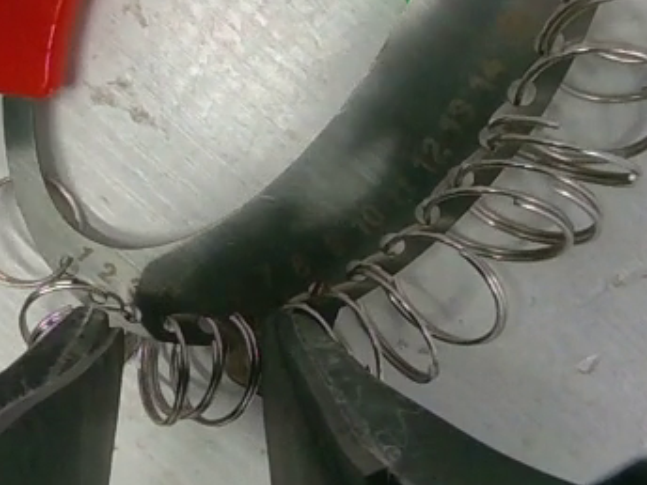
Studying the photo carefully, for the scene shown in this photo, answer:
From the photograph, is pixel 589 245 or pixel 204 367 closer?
pixel 589 245

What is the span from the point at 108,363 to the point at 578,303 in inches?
3.17

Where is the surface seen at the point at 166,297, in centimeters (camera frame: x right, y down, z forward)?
(-3.1, 1.1, 15.9)

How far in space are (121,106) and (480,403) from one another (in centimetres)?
8.7

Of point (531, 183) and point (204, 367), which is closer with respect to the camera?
point (531, 183)

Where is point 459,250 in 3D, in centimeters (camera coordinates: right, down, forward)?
(2.3, 0.1, 14.5)

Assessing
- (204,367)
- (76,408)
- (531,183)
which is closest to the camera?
(76,408)

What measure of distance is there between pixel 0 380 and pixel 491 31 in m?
0.088

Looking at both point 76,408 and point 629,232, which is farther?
point 629,232

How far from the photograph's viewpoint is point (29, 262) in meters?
0.169

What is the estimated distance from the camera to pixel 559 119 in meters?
0.135

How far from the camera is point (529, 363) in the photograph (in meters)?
0.150

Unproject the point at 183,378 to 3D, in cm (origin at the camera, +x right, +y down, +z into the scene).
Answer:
(-2.9, 2.8, 16.7)

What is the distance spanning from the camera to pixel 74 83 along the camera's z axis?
0.501ft

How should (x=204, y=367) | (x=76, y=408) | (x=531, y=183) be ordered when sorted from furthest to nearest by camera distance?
(x=204, y=367), (x=531, y=183), (x=76, y=408)

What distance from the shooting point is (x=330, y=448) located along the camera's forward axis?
8.3 centimetres

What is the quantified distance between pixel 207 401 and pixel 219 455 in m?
0.014

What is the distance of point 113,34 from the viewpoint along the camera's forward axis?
5.82 inches

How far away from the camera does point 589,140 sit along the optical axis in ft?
0.443

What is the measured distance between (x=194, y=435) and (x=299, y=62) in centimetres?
8.2

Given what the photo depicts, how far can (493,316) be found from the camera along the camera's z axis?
149mm

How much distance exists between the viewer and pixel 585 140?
0.135 m
